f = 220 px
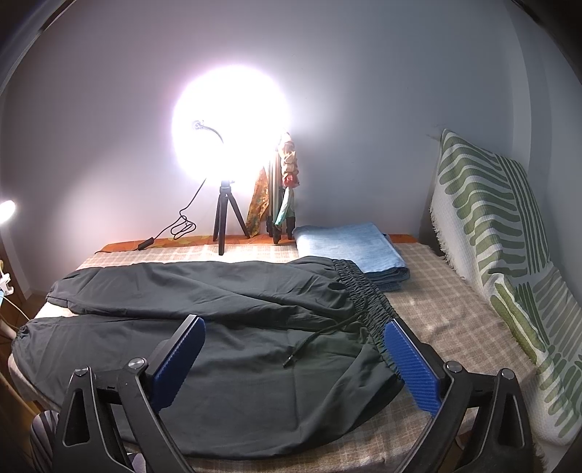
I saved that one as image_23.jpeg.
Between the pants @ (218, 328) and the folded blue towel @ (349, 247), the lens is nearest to the pants.
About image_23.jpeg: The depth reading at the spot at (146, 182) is 57.9cm.
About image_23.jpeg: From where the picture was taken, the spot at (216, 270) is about 48.1cm away.
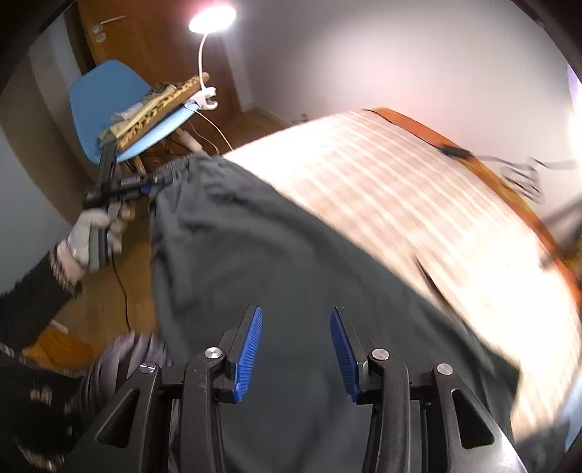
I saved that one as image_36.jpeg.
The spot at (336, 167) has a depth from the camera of 34.5cm.
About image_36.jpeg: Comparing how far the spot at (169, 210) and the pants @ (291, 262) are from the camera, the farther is the spot at (169, 210).
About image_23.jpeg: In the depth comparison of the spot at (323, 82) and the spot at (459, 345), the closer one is the spot at (459, 345).
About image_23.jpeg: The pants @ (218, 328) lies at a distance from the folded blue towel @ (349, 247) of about 36.7cm.
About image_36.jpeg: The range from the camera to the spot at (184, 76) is 83.8cm.
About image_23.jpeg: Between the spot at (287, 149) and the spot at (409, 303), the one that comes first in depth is the spot at (409, 303).
